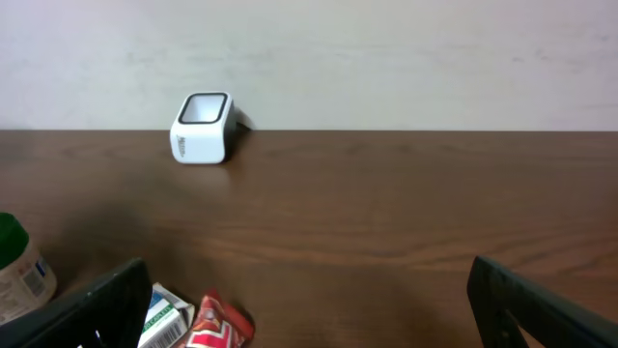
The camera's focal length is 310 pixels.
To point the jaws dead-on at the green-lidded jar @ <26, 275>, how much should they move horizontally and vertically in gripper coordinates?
9.5 inches left and 4.7 inches down.
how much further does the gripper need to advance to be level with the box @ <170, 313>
Around 4.2 inches.
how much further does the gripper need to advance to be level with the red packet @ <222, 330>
Around 3.6 inches.
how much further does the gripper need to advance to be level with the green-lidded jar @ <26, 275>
Around 5.3 inches.
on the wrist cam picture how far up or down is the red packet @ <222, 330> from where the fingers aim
5.2 inches down.
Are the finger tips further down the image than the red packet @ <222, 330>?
No.
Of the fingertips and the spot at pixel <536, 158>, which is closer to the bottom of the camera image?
The fingertips.
